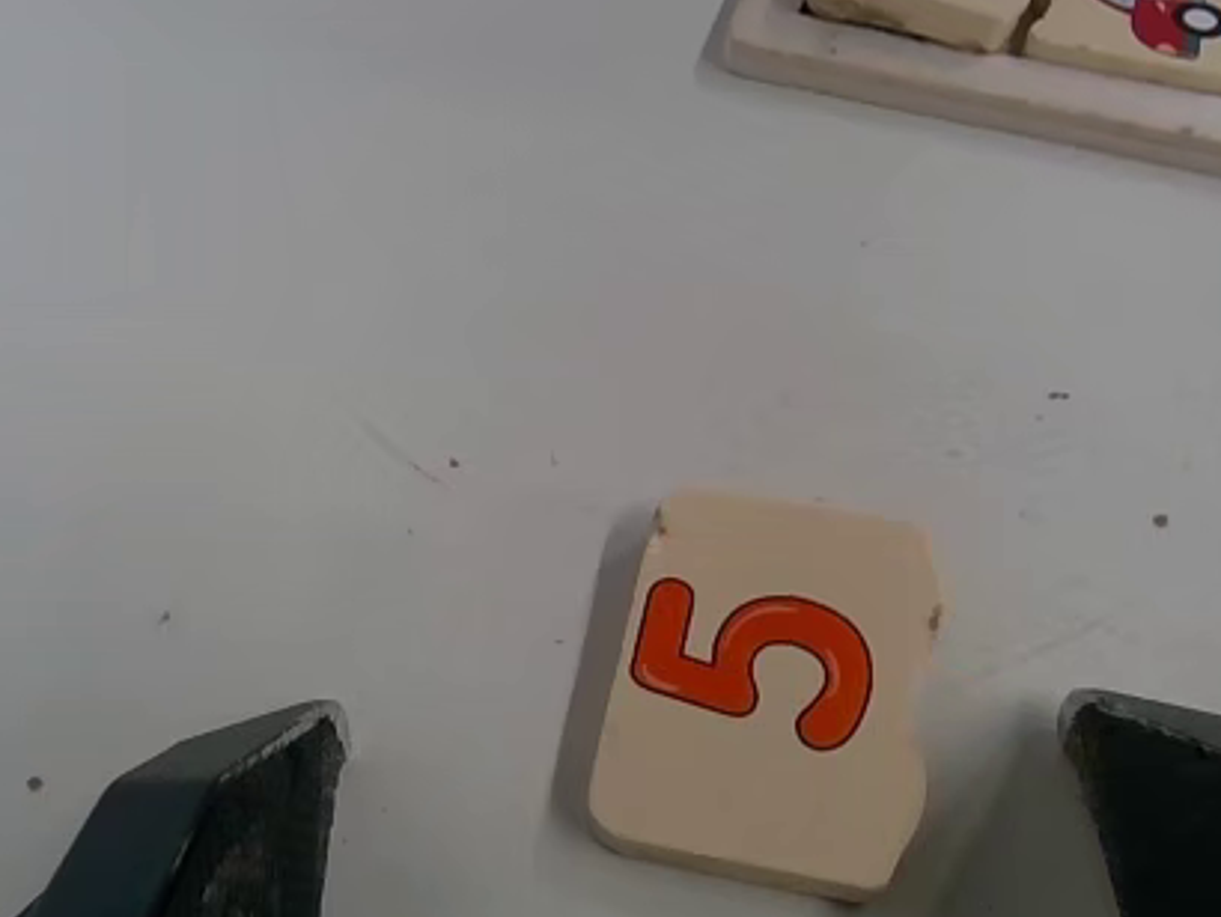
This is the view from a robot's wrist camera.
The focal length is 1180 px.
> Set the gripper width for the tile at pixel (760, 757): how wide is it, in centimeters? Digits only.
2.6
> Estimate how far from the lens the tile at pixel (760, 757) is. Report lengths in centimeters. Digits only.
9.9
